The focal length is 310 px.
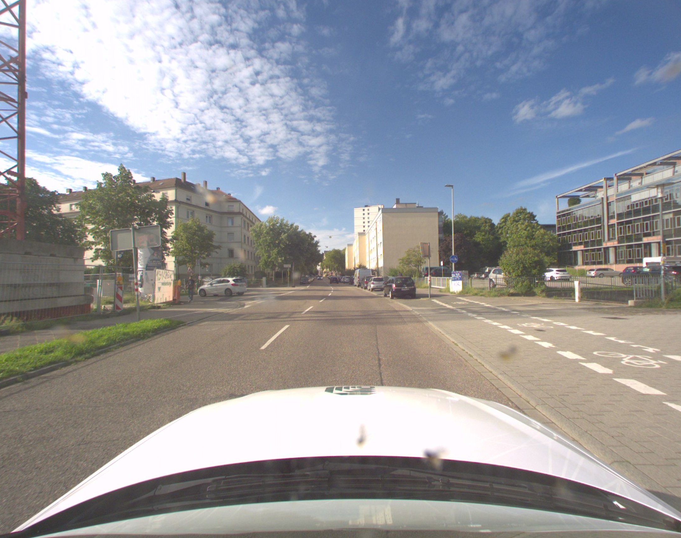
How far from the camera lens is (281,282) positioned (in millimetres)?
59715

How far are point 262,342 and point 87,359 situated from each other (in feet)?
11.2

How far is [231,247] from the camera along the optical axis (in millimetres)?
59303

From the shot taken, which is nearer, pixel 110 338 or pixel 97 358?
pixel 97 358

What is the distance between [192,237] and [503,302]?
29058 mm

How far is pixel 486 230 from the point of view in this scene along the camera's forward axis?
67904mm

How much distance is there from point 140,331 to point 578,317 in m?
12.9

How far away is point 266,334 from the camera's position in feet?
26.3

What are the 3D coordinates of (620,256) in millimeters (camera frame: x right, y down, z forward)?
(45687, -2009, 48920)

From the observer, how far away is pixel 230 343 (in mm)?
7192

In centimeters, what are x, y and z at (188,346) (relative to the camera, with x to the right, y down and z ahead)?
(-341, 172, 693)

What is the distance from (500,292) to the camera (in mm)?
18301

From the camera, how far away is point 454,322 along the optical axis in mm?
9019

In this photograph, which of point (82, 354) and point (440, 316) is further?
point (440, 316)

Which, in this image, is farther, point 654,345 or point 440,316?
point 440,316

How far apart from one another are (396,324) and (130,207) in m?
21.5

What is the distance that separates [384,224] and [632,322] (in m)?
59.5

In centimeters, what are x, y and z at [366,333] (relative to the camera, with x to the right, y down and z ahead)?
(67, 163, 777)

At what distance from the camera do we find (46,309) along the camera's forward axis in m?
11.9

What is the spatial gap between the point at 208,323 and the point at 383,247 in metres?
57.9

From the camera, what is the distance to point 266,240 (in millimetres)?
46775

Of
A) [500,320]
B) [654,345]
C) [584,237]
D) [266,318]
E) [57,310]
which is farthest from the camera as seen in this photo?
[584,237]

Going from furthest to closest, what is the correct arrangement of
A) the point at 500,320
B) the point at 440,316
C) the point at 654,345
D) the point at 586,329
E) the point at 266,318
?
the point at 266,318 > the point at 440,316 > the point at 500,320 > the point at 586,329 > the point at 654,345
